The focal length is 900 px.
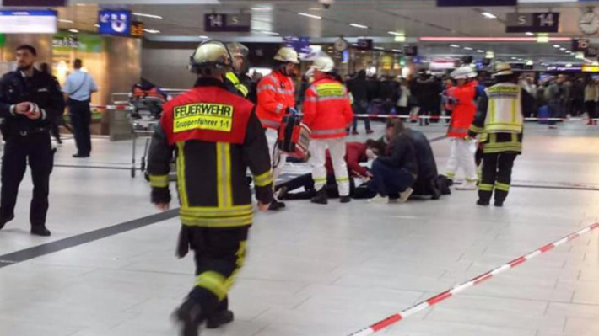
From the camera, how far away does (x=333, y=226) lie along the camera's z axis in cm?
906

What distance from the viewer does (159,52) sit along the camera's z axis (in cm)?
3666

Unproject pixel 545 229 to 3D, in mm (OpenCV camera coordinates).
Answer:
(2484, 622, 9125)

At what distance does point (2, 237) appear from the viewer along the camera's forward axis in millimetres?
8133

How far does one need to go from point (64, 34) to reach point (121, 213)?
1751cm

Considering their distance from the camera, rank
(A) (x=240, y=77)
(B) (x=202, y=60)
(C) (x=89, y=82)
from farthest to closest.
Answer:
1. (C) (x=89, y=82)
2. (A) (x=240, y=77)
3. (B) (x=202, y=60)

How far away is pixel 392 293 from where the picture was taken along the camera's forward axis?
6230 millimetres

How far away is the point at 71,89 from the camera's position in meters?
16.5

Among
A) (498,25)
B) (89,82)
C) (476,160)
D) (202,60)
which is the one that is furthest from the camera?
(498,25)

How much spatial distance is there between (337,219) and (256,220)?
869 mm

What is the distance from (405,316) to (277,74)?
5.00 meters

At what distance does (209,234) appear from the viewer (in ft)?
15.4

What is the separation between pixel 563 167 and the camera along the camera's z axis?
1572 centimetres

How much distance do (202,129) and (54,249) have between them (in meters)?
3.50

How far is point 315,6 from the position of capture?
20375 mm

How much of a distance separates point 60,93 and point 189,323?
14.5 feet

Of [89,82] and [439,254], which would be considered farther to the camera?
[89,82]

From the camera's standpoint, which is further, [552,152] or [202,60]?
[552,152]

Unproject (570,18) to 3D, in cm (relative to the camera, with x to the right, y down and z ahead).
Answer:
(711, -391, 2367)

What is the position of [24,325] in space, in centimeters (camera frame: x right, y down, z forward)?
(-161, 92, 529)

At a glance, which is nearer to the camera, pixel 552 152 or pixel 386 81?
pixel 552 152

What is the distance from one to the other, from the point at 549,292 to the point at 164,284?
2694 mm

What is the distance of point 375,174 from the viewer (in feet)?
35.5
